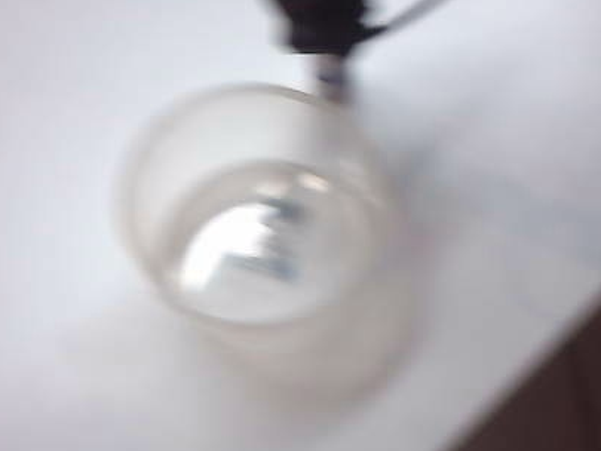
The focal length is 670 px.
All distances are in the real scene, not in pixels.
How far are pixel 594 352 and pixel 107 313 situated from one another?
939 millimetres

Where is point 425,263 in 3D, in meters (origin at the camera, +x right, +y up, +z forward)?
(0.082, -0.025, 0.442)

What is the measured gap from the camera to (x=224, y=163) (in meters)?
0.480

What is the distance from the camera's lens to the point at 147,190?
0.466m

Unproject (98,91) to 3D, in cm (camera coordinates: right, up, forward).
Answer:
(-15.0, 9.9, 51.0)

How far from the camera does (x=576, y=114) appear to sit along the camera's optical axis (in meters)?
0.488

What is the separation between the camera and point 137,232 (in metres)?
0.450

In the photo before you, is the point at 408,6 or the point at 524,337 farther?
the point at 408,6

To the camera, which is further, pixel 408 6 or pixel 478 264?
pixel 408 6

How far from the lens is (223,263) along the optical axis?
0.448 metres

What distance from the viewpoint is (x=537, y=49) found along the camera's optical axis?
0.514m

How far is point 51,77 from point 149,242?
0.160 meters

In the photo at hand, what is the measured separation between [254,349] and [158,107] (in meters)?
0.198

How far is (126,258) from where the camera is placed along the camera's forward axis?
0.452 meters

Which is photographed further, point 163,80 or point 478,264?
point 163,80

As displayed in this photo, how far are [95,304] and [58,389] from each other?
0.058 m

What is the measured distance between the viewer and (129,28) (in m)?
0.534
